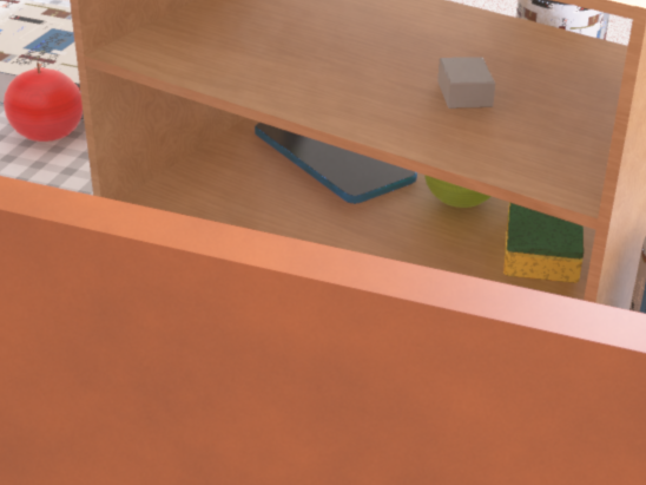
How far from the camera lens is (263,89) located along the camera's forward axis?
32.28 inches

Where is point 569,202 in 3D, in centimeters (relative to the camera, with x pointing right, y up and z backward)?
(15.3, 2.5, -69.7)

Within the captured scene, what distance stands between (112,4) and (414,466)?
56.3 centimetres

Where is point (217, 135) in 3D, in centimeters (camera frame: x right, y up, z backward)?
(-9.5, 9.7, -104.3)

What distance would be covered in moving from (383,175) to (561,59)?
18.7cm

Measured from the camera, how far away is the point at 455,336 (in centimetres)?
36.8

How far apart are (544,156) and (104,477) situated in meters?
0.39

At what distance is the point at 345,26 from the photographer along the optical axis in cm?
91.6

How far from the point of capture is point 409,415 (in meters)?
0.39

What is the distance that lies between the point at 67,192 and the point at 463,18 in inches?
22.88

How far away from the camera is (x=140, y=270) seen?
401 millimetres

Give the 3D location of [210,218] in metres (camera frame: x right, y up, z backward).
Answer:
(-0.091, 0.019, -0.929)

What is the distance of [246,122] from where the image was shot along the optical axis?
42.03 inches

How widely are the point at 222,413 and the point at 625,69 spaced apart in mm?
329

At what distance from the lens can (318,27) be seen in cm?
91.3

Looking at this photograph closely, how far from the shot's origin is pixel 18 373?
1.485 ft

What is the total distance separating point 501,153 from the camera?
0.75 meters

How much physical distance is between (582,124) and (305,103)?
0.636ft
